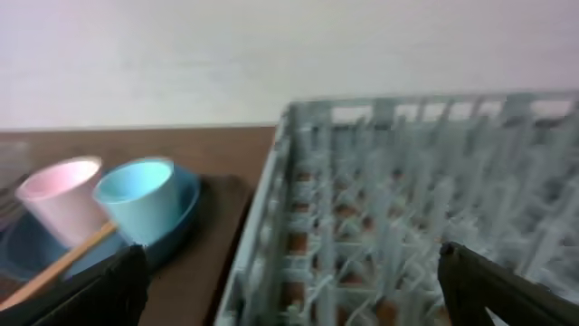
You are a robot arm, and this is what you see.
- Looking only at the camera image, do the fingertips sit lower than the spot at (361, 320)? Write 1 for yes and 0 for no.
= 0
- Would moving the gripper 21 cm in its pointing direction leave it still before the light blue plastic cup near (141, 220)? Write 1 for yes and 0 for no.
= 0
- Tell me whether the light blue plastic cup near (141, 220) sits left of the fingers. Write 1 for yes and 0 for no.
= 1
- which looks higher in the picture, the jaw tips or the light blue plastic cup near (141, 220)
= the light blue plastic cup near (141, 220)
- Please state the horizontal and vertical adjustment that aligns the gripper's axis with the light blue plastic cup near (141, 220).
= left: 14.1 cm / down: 9.8 cm
